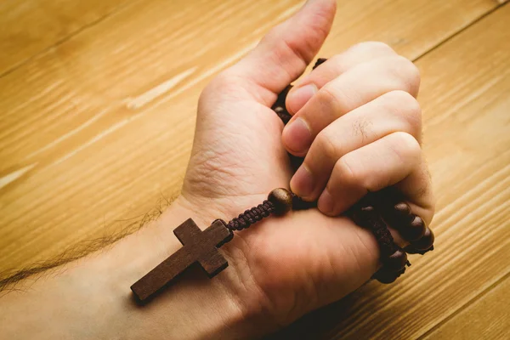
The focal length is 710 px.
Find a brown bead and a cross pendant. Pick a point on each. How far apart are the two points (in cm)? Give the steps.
Brown bead: at (388, 275), depth ≈ 32.7 cm
Cross pendant: at (187, 257), depth ≈ 31.1 cm
Offset in the image plane ≈ 9.2 cm
Depth offset = 32.7 − 31.1 = 1.6 cm
Distance = √(offset in the image plane² + depth offset²) = √(9.2² + 1.6²) = 9.3 cm
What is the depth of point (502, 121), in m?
0.383
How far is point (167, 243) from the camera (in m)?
0.333
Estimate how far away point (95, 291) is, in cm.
31.9
